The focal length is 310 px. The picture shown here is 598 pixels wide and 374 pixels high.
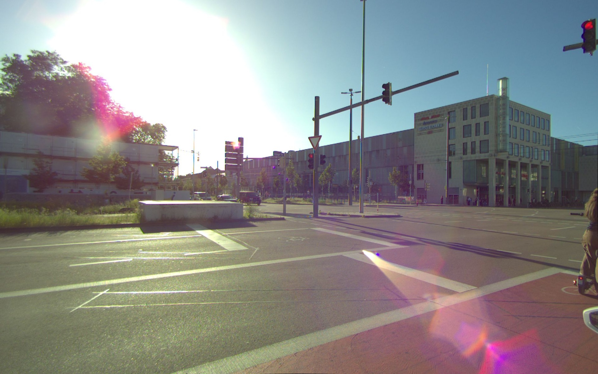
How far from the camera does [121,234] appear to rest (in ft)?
28.9

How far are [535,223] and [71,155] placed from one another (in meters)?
49.1

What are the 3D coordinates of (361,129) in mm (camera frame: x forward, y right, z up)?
(19813, 3914, 3718)

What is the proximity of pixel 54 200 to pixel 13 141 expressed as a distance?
21947 mm

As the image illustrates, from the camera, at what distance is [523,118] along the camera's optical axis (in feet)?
221

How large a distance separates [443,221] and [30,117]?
5613cm

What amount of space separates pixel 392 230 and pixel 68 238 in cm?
981

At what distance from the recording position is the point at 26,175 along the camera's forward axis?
35166 millimetres

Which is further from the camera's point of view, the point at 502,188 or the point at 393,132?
the point at 393,132

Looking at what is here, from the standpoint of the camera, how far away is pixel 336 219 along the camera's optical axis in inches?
546

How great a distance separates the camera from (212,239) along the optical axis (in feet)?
27.2

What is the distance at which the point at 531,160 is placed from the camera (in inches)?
2736

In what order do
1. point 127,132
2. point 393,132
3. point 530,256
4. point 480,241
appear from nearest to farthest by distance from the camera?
point 530,256 < point 480,241 < point 127,132 < point 393,132

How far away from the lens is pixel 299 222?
1235 centimetres

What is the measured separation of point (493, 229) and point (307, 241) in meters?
8.05

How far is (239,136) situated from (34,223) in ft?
79.8

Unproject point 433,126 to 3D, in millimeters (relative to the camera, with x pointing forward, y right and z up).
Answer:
(69787, 30144, 13667)

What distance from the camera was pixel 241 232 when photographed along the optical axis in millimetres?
9475

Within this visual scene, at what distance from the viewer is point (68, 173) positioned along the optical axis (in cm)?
4013

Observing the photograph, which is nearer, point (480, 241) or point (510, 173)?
point (480, 241)

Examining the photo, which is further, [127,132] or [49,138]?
[127,132]

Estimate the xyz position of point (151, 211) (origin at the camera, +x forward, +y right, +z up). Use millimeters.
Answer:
(11744, -5741, -812)

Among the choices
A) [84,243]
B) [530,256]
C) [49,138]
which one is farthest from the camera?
[49,138]
